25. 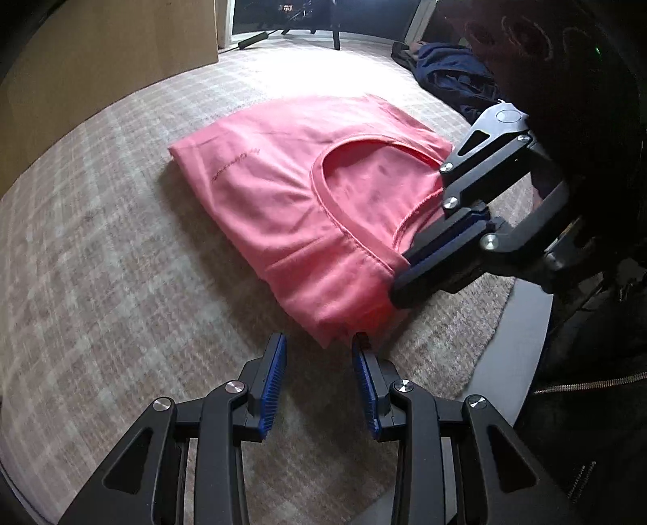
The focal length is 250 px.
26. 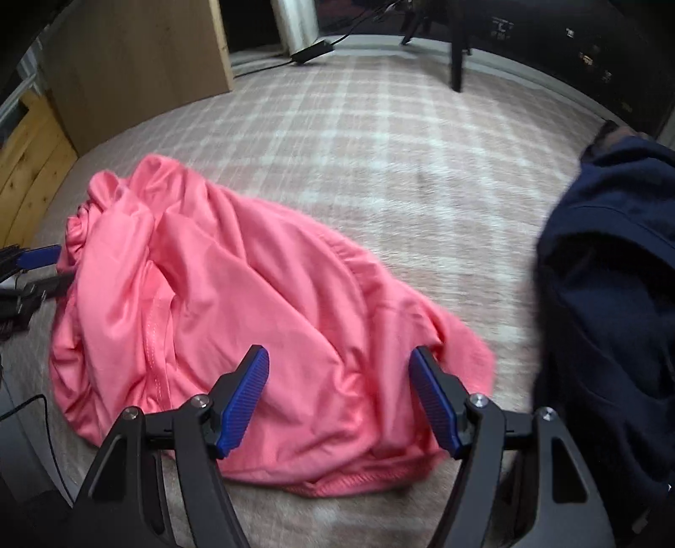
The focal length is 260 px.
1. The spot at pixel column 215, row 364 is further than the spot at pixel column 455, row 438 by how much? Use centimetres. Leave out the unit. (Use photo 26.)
5.2
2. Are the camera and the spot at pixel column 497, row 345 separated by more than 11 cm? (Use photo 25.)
Yes
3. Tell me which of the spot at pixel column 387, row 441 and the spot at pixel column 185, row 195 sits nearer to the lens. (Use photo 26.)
spot at pixel column 387, row 441
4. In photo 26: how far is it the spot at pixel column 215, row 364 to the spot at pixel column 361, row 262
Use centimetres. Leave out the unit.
8.7
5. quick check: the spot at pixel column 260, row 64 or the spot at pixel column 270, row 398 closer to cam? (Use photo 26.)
spot at pixel column 270, row 398
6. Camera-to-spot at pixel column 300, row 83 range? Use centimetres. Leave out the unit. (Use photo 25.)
30.9
